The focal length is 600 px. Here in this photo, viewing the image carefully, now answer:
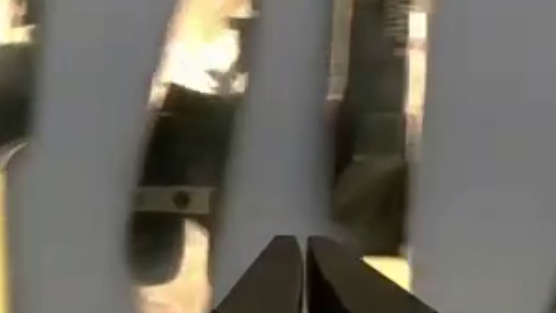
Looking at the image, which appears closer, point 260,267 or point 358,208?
point 260,267

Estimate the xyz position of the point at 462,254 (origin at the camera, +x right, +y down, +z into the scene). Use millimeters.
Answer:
(36, 19, 120)

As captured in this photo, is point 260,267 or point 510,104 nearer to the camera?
point 260,267

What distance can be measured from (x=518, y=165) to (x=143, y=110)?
73 millimetres

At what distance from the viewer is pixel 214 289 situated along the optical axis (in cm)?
12.5

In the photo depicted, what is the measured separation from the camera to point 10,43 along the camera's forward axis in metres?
0.115

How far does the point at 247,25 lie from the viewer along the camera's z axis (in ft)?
0.371

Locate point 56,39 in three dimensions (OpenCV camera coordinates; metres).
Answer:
(-0.043, -0.023, 0.116)

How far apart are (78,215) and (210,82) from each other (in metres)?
0.040

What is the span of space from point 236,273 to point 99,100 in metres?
0.044

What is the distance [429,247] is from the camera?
0.120 m

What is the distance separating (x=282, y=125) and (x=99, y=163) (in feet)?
0.125

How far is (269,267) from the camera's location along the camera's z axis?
9.0 centimetres

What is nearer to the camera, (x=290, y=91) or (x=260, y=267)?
(x=260, y=267)

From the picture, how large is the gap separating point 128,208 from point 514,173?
76 mm

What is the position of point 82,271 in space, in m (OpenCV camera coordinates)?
(-0.042, 0.024, 0.127)

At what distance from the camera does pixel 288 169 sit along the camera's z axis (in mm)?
119

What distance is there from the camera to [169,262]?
0.123 meters

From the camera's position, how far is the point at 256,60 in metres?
0.115

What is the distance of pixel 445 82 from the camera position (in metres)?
0.113

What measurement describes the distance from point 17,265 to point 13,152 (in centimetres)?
2.5
